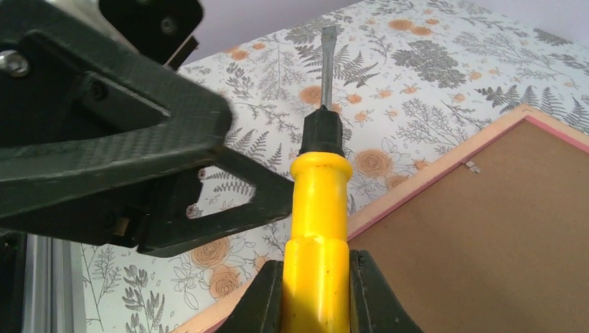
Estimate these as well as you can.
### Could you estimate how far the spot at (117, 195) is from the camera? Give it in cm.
13.3 cm.

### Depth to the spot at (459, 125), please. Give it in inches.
14.5 in.

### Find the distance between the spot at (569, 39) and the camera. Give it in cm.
45.5 cm.

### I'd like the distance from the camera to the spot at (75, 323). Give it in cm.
26.8 cm.

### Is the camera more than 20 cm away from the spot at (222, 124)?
No.

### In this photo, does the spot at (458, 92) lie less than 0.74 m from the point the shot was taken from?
Yes.

